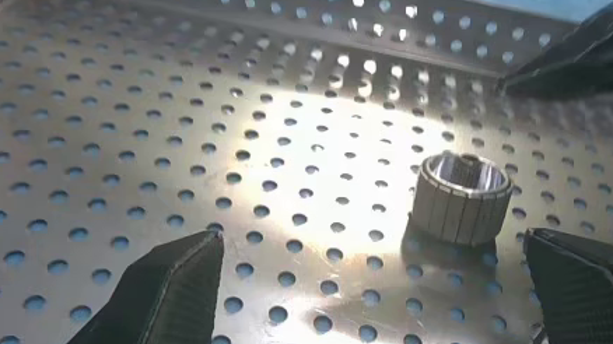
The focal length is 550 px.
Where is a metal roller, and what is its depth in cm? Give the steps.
Position in the image: (463, 193)
Edge pixels: (416, 189), (507, 208)
Span in pixels = sqrt((507 - 416)^2 + (208 - 189)^2) = 93 px
Actual span ≈ 3.4 cm
Depth = focal length * actual span / span in pixels = 550 * 3.4 / 93 = 20.1 cm
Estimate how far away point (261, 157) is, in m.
0.24
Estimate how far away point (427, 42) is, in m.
0.31
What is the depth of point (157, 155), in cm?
22.7
